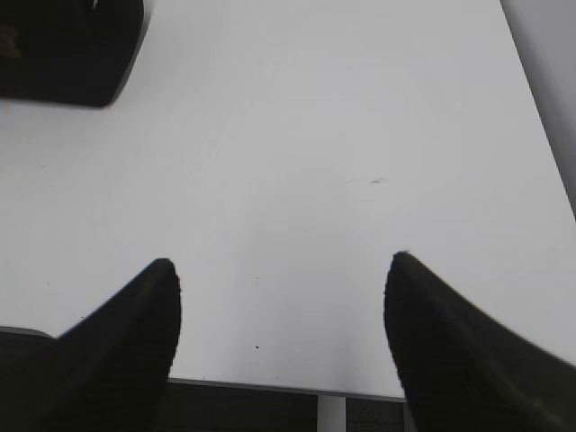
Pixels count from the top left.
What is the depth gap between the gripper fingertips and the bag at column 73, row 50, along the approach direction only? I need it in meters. 0.332 meters
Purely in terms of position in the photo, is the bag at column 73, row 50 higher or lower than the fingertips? higher
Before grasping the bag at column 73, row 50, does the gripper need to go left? yes
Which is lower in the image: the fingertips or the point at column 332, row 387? the point at column 332, row 387
